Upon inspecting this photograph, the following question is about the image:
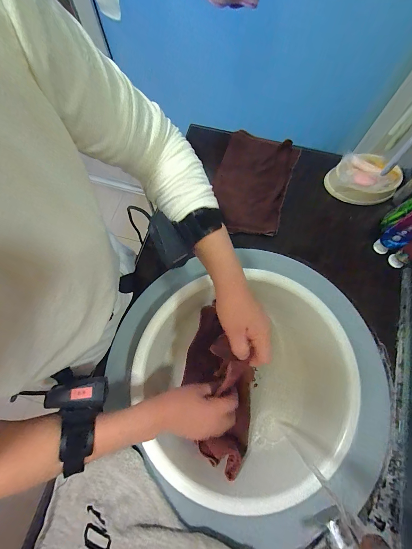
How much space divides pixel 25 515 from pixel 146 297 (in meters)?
0.681

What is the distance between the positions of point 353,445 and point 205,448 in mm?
256

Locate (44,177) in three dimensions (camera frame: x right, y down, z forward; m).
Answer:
(-0.129, -0.078, 0.200)

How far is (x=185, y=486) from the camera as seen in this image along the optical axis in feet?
1.284

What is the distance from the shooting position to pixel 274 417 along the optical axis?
1.665ft

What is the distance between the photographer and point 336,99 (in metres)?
0.865

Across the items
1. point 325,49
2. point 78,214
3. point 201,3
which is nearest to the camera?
point 78,214

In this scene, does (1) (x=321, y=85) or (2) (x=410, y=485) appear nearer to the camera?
(2) (x=410, y=485)

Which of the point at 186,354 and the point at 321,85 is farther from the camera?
the point at 321,85

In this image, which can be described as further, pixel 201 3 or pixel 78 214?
pixel 201 3

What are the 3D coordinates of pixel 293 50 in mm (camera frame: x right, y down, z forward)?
(270, -691, 771)

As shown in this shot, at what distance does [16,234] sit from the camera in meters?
0.201

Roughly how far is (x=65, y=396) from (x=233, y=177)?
0.520m

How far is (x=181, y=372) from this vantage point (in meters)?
0.505

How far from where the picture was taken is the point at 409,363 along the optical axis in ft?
1.464

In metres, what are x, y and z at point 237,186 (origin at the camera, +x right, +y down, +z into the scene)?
(0.073, -0.203, 0.574)

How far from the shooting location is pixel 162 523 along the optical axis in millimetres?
367

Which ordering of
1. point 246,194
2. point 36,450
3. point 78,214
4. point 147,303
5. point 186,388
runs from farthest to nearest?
point 246,194, point 147,303, point 186,388, point 36,450, point 78,214

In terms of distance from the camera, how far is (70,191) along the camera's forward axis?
0.732ft

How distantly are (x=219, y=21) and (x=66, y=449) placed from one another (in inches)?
47.77

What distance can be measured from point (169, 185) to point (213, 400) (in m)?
0.299

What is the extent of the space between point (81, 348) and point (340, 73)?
1019 mm

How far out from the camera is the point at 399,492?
1.301 feet
